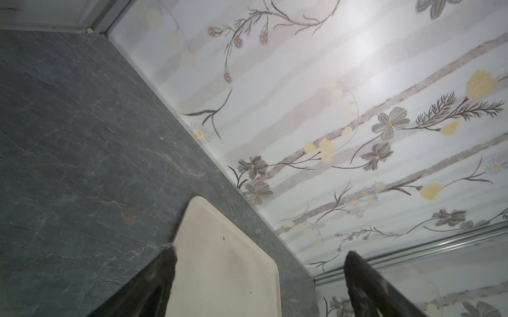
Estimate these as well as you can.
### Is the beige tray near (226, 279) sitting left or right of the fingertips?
left

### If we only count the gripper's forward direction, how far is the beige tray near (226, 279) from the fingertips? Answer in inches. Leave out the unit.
6

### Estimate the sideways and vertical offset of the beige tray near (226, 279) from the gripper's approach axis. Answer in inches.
left: 3; down: 12

